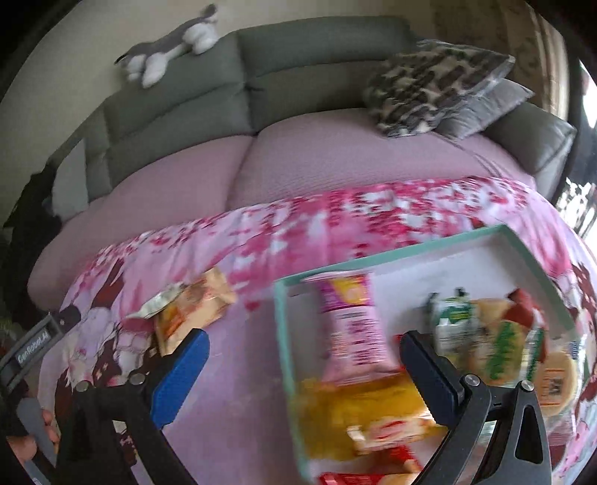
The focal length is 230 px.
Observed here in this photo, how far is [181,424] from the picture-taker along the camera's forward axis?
153mm

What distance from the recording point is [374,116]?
454 mm

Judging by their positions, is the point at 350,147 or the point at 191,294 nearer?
the point at 191,294

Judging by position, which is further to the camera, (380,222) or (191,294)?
(380,222)

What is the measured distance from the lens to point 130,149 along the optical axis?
721mm

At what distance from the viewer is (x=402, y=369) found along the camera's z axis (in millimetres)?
143

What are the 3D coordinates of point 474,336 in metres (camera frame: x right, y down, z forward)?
(0.136, 0.058, 0.137)

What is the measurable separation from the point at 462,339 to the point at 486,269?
11.4 cm

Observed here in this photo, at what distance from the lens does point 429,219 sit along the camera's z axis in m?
0.261

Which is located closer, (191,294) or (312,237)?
(191,294)

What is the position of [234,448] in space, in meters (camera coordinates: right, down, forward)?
(-0.056, 0.153, 0.138)

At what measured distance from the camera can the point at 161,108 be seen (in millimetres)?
672

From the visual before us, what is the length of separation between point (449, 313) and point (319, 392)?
0.118 m

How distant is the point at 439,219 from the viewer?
0.850 ft

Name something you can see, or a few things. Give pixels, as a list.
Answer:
- plain grey pillow (489, 108)

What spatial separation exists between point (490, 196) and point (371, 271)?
0.905 ft

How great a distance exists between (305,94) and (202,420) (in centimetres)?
91.0

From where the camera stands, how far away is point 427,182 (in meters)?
0.319
